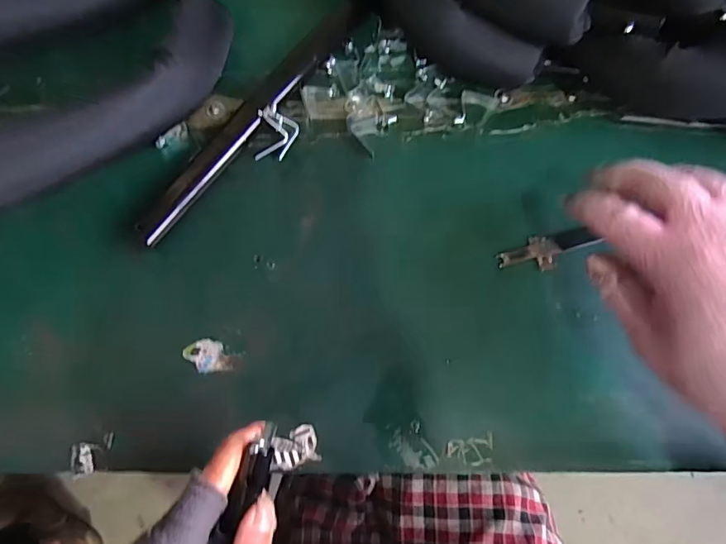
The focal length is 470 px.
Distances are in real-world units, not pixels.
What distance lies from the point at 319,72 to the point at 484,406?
28.3cm

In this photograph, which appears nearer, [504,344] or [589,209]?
[589,209]

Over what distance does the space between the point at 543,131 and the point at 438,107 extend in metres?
0.083

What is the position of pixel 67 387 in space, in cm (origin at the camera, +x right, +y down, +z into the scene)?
(-19.4, 7.6, 31.0)

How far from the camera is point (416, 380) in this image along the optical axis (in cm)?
30.8

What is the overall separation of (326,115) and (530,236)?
181mm

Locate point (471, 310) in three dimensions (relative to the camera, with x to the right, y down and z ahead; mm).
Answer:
(74, 26, 320)

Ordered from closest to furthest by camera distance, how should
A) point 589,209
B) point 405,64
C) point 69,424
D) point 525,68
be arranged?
point 589,209 < point 69,424 < point 525,68 < point 405,64

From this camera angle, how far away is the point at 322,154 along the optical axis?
1.179 ft

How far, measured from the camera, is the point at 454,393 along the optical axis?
306mm

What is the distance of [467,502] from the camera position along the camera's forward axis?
391 millimetres

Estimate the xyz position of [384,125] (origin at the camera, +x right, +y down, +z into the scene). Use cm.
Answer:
(1.7, -11.3, 36.4)

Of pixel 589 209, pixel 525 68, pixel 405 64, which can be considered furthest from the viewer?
pixel 405 64

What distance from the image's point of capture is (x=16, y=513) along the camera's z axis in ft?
3.069

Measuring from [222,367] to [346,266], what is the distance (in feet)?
0.351

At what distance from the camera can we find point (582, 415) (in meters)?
0.300

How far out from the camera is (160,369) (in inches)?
12.23

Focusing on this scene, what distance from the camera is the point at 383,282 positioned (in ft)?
1.066

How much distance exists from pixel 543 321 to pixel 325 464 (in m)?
0.170

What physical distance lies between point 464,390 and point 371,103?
0.744 feet

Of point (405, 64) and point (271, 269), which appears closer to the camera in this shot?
point (271, 269)

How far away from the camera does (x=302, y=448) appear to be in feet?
0.965

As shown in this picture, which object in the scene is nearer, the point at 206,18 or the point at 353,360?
the point at 353,360
